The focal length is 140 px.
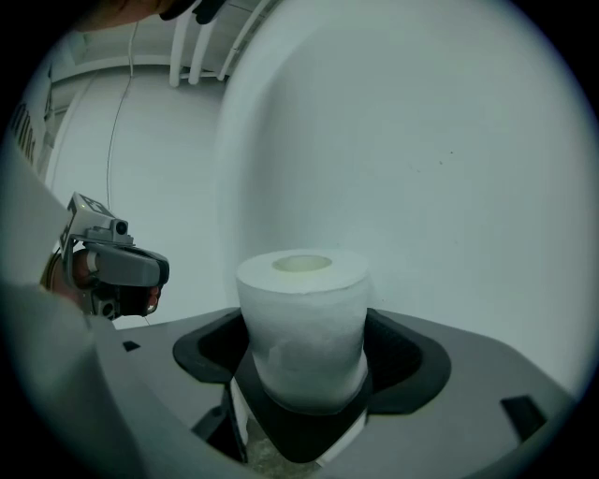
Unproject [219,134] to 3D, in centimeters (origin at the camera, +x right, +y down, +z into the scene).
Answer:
(-56.9, -74.5, 77.9)

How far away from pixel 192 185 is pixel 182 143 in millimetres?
387

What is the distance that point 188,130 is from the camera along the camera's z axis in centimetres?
82.0

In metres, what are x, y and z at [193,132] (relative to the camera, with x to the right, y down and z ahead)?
(-0.903, -0.909, 0.848)

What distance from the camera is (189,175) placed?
882mm

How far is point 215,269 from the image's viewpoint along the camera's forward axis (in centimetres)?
103.8

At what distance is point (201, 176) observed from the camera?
948 mm

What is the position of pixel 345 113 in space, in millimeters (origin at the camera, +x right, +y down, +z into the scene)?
(54, -149, 129)

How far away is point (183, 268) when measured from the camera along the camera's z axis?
34.24 inches

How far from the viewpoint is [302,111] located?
17.8cm

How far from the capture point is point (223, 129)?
67.6 cm

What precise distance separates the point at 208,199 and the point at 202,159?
0.354 meters

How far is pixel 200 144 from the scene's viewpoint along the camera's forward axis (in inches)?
35.69

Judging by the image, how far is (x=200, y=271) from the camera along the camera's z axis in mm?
962
